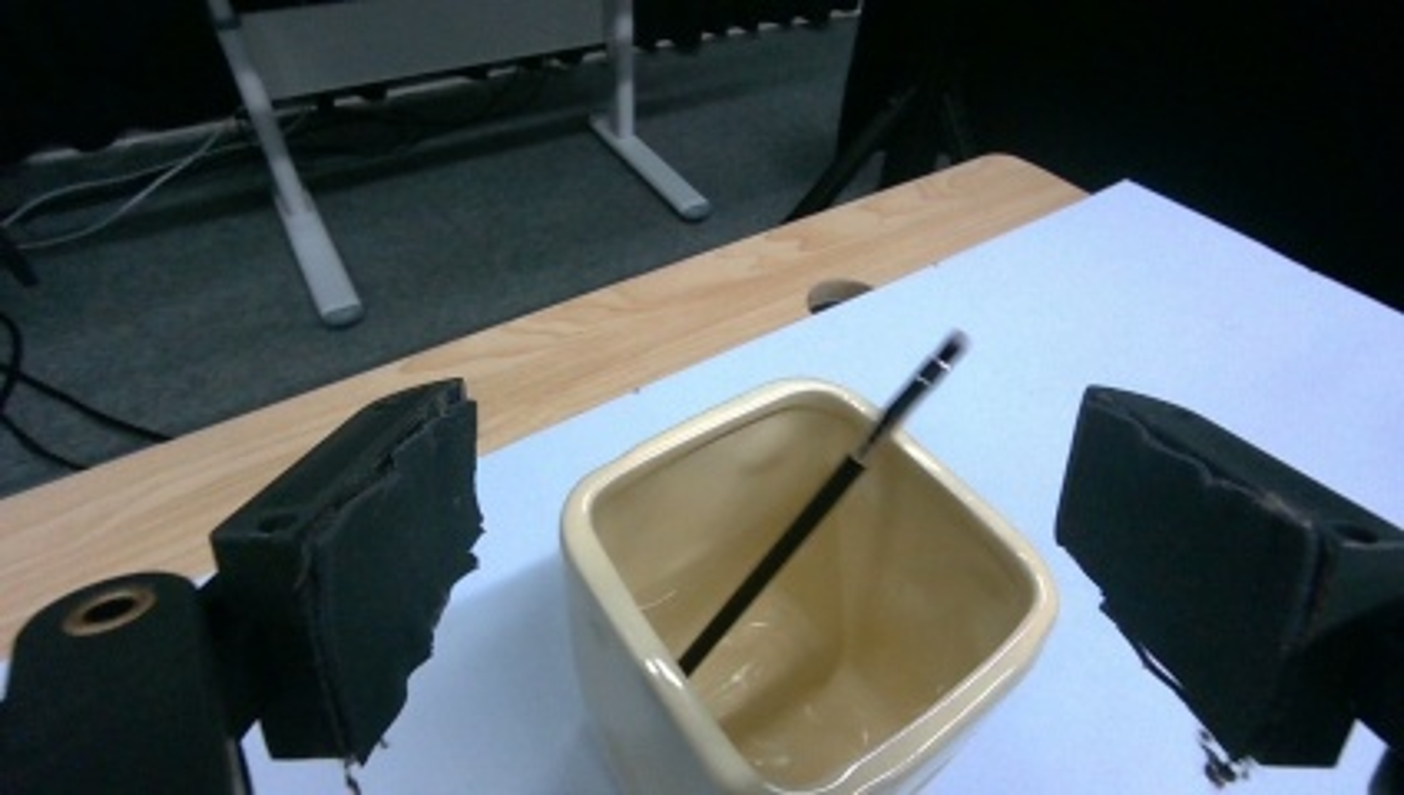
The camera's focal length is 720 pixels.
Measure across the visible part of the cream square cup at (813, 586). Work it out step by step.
Actual span: about 9.7 cm
Edges: (567, 586), (1051, 586)
Span in pixels = 1051 - 567 = 484 px
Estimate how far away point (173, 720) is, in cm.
5.0
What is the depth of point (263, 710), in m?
0.066
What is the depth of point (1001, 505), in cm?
29.6
